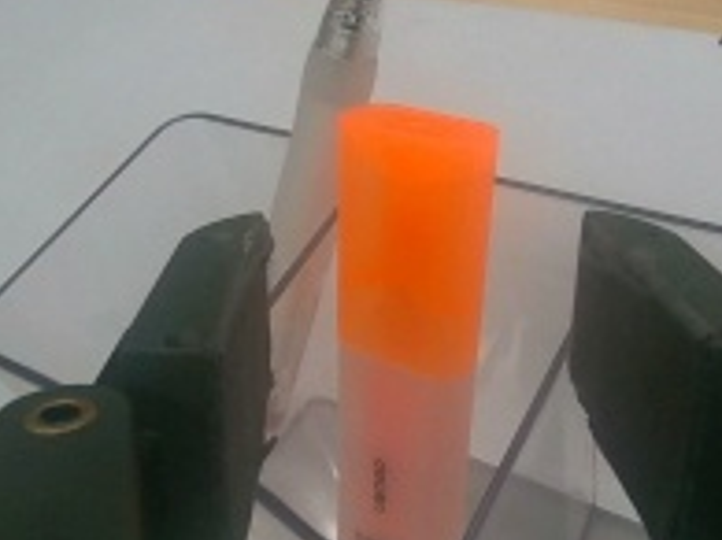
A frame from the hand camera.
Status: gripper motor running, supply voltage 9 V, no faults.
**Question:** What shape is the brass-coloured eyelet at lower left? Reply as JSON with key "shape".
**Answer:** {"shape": "round"}

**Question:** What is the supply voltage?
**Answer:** 9 V

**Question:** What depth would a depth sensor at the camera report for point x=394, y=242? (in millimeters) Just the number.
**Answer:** 124

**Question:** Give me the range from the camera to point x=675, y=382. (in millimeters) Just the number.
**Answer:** 79

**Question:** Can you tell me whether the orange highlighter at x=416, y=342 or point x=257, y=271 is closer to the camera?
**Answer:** point x=257, y=271

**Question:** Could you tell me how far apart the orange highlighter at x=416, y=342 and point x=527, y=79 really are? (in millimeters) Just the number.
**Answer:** 205

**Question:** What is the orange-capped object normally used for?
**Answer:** Highlighting text

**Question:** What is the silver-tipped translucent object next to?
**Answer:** It is next to the orange highlighter.

